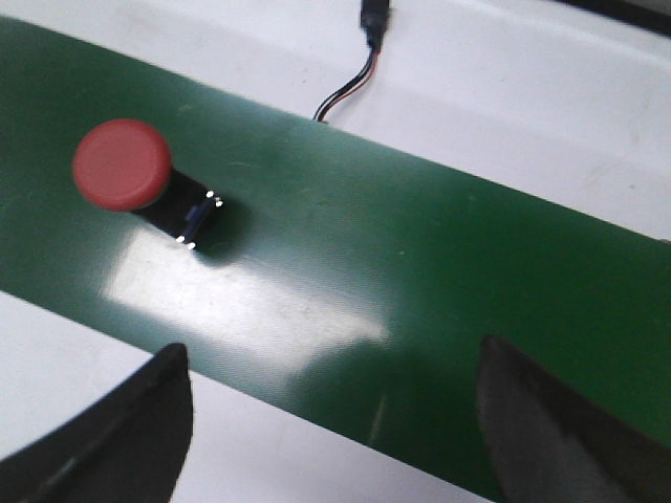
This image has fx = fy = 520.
**How far apart are the jaw tips and the red button at (122, 165)? Tell me briefly.**
11.9 centimetres.

